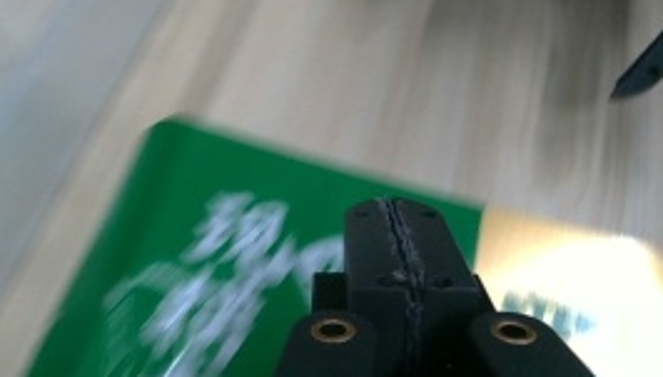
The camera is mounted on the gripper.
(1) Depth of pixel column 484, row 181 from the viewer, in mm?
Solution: Approx. 175mm
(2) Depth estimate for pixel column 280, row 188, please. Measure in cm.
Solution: Approx. 16cm
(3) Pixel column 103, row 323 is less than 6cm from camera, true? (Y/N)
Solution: N
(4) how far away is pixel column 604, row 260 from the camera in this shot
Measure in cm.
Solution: Approx. 16cm
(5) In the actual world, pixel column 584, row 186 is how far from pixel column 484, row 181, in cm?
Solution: Approx. 3cm
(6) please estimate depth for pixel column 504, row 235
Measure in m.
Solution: Approx. 0.16m
